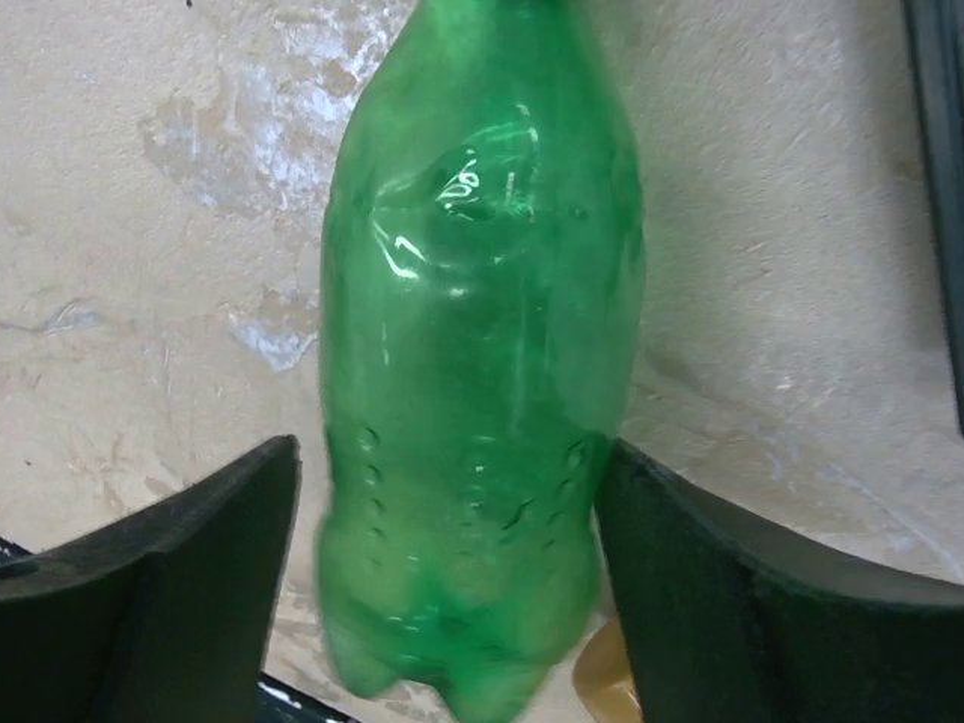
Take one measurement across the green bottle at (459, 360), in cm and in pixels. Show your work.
Physical size ≈ 5.4 cm
Opposite edges: (322, 359), (632, 362)
Size in pixels = √((632 − 322)² + (362 − 359)²) = 310 px
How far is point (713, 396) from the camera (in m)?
0.152
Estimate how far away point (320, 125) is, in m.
0.152
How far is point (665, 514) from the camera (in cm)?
9.8
